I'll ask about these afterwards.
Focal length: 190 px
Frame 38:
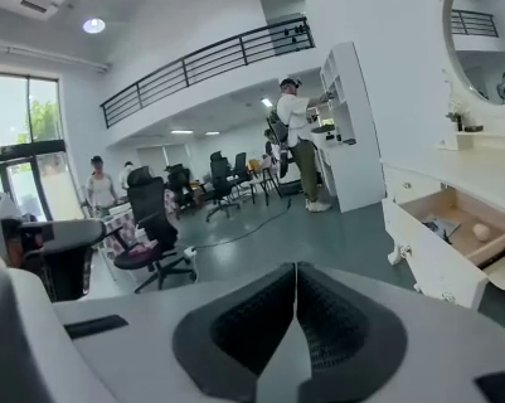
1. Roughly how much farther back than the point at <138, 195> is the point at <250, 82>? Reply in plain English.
It's 1.8 metres deeper.
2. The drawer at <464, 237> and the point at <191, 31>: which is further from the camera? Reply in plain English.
The point at <191, 31>.
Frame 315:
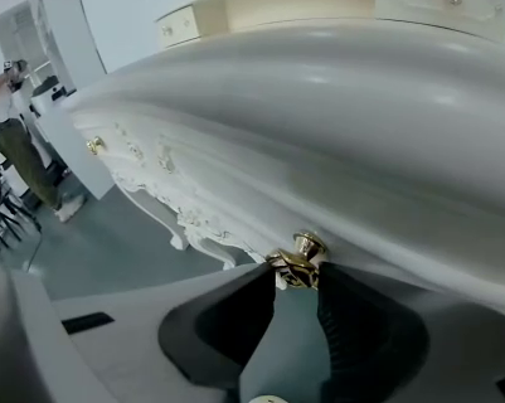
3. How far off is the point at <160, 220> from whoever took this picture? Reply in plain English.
It's about 0.7 metres away.
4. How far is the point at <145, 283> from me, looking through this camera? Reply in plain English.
0.9 metres or so.
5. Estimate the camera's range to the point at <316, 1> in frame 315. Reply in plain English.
Estimated at 0.2 metres.
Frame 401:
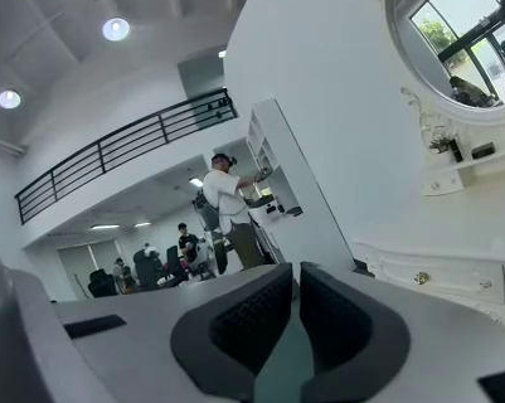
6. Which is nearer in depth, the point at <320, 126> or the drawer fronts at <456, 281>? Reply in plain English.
The drawer fronts at <456, 281>, by the look of it.
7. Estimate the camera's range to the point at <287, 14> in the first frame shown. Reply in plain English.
Around 3.3 metres.
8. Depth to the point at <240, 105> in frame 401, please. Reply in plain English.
Its depth is about 3.3 metres.
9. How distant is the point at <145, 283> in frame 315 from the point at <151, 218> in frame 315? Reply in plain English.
It comes to 0.4 metres.
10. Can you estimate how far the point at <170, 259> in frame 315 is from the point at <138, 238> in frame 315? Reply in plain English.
I get 0.3 metres.
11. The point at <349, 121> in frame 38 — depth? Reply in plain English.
2.2 metres, roughly.
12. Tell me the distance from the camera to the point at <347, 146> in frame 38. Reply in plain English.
About 1.8 metres from the camera.
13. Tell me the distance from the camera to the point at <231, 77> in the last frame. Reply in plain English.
3.1 metres.
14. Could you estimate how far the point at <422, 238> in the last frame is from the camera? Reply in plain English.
It's about 0.4 metres away.
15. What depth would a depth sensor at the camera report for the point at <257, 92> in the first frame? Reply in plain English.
Roughly 4.2 metres from the viewpoint.
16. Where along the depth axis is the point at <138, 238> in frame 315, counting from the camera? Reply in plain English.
Maybe 1.1 metres.
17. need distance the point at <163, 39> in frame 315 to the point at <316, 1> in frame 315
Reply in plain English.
0.4 metres
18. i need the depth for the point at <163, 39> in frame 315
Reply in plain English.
Maybe 0.4 metres.
